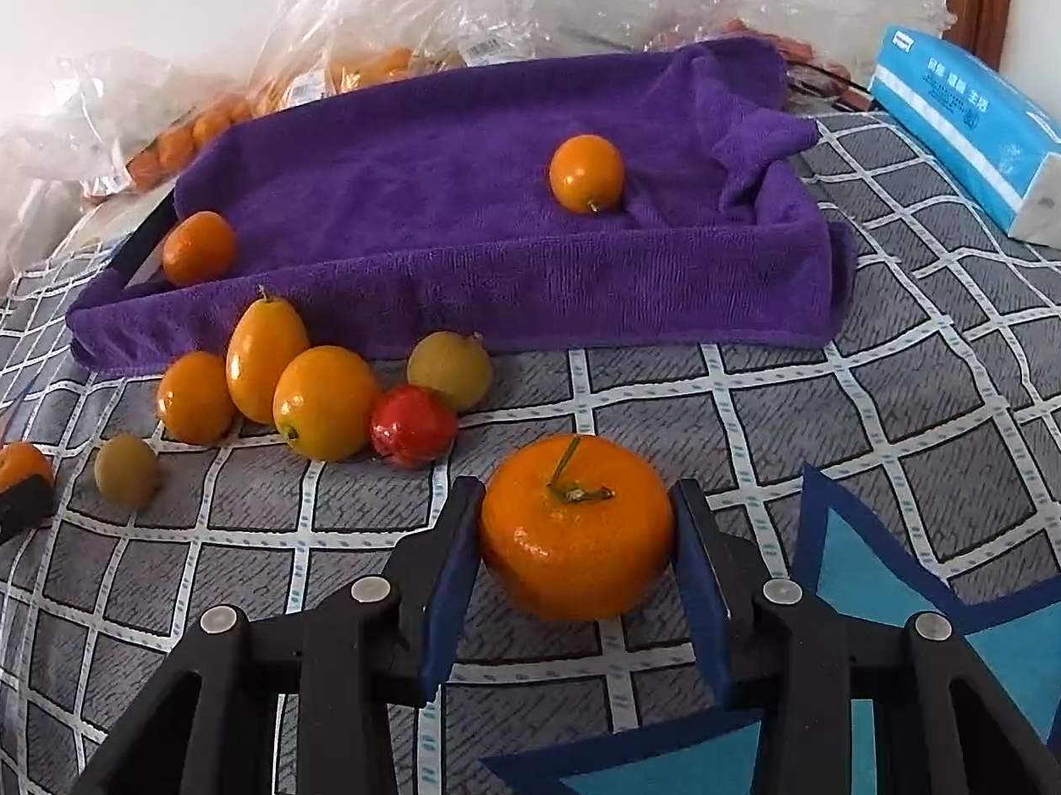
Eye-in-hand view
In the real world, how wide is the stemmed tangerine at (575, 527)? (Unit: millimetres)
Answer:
about 39mm
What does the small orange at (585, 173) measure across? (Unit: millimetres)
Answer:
about 31mm
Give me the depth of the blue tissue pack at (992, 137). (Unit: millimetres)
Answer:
about 181mm
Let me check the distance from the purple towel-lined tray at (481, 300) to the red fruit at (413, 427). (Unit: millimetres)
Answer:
about 45mm
